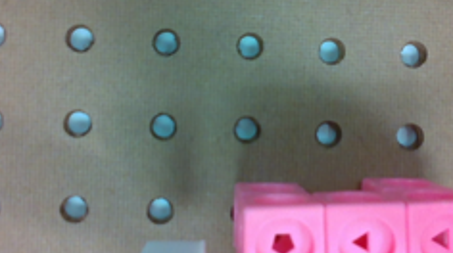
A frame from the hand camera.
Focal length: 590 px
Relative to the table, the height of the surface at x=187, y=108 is 0.0 cm.
